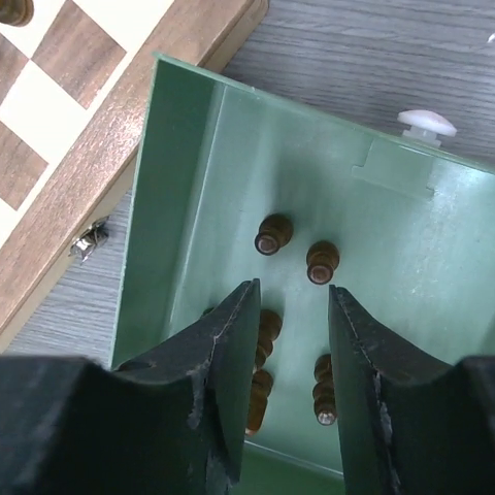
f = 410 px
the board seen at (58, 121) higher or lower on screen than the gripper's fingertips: higher
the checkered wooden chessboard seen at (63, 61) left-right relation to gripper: left
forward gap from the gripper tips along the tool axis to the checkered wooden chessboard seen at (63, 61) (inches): 3.2
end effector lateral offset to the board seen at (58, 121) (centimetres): left 10.1
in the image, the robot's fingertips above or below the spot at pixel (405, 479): above
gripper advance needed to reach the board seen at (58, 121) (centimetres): 6.8
